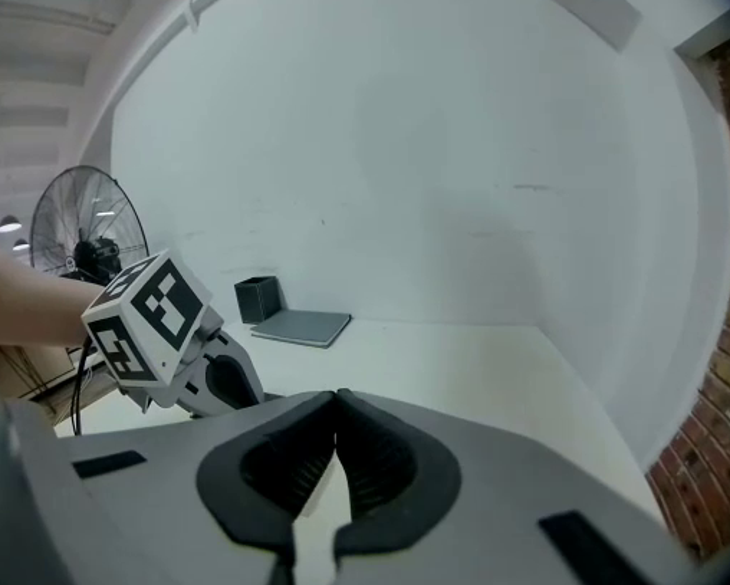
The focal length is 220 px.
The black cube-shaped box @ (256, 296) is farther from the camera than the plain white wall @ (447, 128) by 14.3 cm.
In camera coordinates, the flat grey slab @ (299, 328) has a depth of 52.4 cm.
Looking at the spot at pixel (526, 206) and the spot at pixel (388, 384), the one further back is the spot at pixel (526, 206).
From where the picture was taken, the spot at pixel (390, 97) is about 40.0 cm away.
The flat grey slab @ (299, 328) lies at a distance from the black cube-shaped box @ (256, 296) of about 15.3 cm.
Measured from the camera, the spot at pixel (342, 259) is 54.9 cm away.
